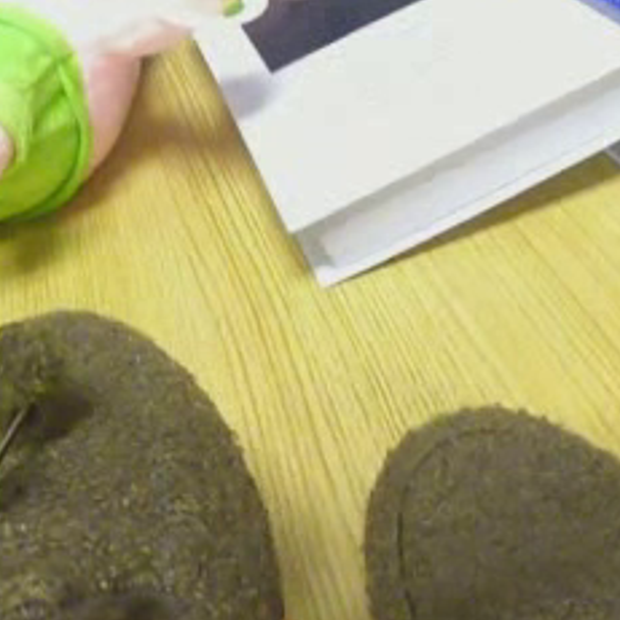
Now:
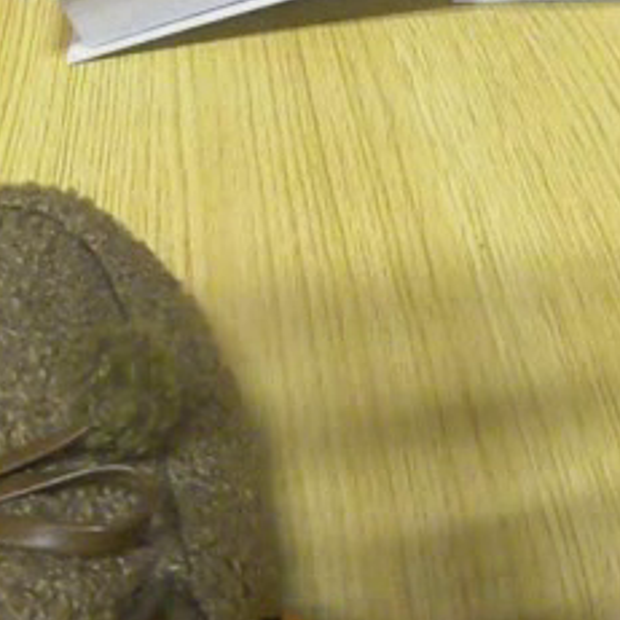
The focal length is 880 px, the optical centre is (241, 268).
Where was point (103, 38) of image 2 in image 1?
[354, 258]
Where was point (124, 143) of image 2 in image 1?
[425, 353]
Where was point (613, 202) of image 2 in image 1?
out of view
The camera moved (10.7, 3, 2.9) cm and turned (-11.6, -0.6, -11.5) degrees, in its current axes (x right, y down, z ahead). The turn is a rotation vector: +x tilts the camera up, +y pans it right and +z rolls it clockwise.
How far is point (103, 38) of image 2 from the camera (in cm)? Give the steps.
Same point in image 1: (354, 258)
Lens distortion: too large to triangulate
Depth: about 31.6 cm
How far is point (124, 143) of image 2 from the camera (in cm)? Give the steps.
Same point in image 1: (425, 353)
Lens distortion: too large to triangulate
Depth: about 28.2 cm
